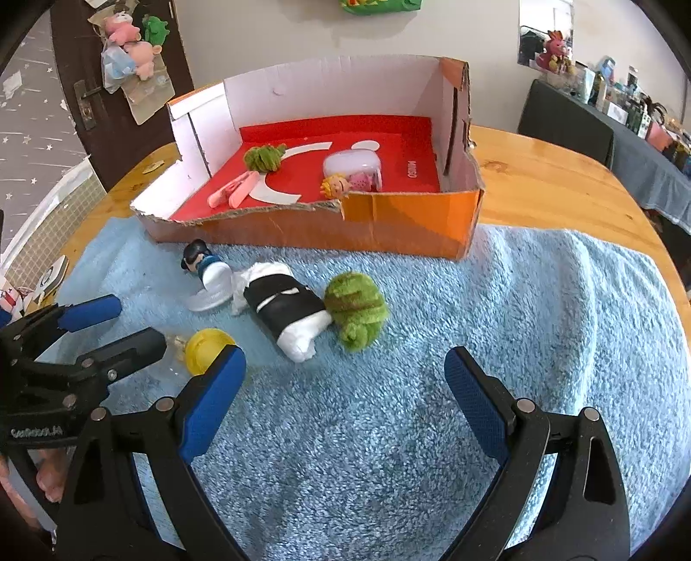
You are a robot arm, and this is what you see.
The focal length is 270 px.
The additional distance from the camera to pixel (122, 184), beyond pixel (447, 306), is 24 cm.
Relative to the camera, pixel (261, 283) sits at a depth of 14 cm.
Pixel (309, 474) has a depth from the camera of 10 cm.
The camera sees pixel (479, 329) at a depth of 13 cm.
Ranking pixel (347, 92) and pixel (555, 237) by depth, the farther comes out as pixel (347, 92).
Between pixel (347, 92) and pixel (309, 474), the distance is 35 cm.
As the crow flies, pixel (555, 237) to pixel (479, 329) is 12 cm.
